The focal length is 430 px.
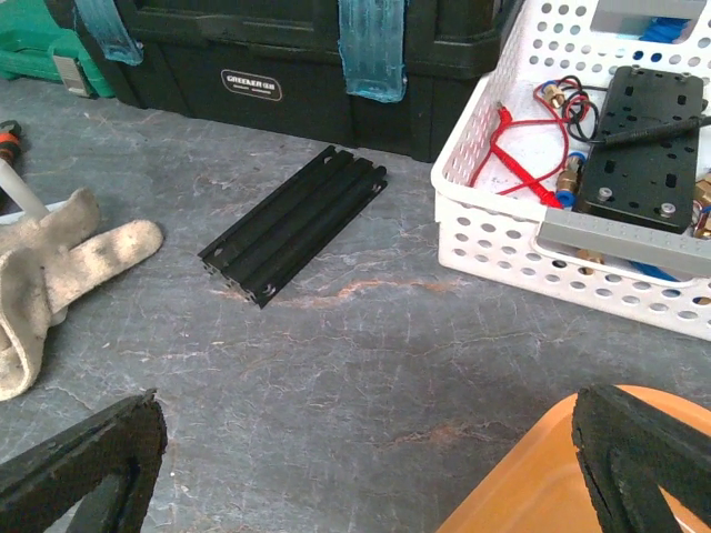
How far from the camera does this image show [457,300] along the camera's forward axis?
284mm

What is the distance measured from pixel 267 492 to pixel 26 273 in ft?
0.662

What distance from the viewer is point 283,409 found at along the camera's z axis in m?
0.248

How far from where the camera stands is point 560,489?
0.206 metres

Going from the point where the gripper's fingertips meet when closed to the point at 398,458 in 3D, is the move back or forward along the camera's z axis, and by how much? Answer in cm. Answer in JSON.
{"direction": "forward", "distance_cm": 13.2}

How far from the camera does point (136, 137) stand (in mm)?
430

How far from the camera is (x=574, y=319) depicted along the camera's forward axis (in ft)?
0.879

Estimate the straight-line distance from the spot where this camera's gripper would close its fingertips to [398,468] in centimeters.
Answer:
15.0

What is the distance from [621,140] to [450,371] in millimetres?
217

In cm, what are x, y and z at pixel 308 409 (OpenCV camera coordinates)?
(-2.5, 8.3, 24.7)

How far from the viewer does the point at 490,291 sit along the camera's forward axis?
0.938 ft

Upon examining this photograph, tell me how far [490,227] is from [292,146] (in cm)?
22.0

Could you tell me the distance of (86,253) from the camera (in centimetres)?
29.9

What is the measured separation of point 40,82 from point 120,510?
2.007 feet

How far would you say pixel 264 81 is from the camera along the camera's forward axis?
0.362 meters

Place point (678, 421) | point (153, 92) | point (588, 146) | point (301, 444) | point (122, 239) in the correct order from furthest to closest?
point (153, 92), point (588, 146), point (122, 239), point (301, 444), point (678, 421)

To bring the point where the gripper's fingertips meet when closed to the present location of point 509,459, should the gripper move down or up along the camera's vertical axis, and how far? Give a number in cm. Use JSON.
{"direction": "down", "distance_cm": 4.0}

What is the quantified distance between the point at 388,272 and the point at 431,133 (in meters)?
0.121

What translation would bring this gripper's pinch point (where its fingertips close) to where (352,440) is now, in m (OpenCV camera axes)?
(-0.001, 0.063, 0.139)

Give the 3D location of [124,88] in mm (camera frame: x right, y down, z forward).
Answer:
(-234, -182, 440)

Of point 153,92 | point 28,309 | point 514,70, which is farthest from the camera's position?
point 153,92

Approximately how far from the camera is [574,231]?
210mm

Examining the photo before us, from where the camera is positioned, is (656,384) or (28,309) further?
(28,309)

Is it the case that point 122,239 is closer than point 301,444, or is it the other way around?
point 301,444

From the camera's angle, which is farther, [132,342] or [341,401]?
[132,342]

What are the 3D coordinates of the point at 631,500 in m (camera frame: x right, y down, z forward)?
(0.051, 0.043, 0.078)

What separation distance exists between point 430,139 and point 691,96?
22.0 centimetres
